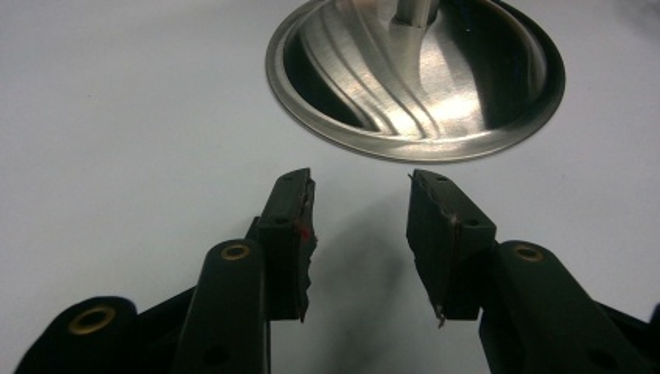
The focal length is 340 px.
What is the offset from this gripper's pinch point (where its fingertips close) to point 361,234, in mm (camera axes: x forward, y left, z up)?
(8, -1, -15)

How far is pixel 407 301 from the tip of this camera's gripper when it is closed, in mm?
37

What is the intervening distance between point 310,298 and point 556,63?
6.31 inches

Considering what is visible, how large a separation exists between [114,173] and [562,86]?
202 mm

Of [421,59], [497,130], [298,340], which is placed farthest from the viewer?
[421,59]

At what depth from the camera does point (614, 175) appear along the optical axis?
129 mm

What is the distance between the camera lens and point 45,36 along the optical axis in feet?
0.660

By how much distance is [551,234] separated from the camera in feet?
0.381

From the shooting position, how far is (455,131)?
0.461 feet

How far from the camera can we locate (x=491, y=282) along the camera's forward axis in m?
0.066

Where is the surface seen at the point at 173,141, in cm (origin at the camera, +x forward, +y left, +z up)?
(14.9, 6.9, 2.1)

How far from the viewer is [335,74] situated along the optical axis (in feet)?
0.529

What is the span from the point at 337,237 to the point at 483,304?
0.189 ft

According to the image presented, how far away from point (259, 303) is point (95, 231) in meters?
0.106

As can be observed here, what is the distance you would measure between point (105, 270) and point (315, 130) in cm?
9.4

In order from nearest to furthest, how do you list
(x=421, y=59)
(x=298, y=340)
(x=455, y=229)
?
(x=455, y=229), (x=298, y=340), (x=421, y=59)

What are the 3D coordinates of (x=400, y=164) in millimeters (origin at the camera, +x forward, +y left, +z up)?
(136, -28, 9)

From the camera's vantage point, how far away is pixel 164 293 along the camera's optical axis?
110 mm

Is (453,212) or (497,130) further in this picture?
(497,130)

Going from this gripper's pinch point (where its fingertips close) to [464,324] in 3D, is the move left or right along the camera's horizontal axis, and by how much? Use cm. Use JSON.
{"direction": "right", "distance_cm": 3.1}

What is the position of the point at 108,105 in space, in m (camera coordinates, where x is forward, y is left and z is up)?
(0.164, 0.109, 0.040)

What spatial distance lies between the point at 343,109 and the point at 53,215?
12.3 centimetres

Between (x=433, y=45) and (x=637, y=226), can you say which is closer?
(x=637, y=226)

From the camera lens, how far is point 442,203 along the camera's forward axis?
77 mm

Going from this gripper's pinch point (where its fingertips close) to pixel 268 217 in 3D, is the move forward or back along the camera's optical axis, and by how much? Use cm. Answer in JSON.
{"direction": "back", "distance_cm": 4.1}

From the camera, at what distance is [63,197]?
134mm

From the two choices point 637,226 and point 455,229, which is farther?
point 637,226
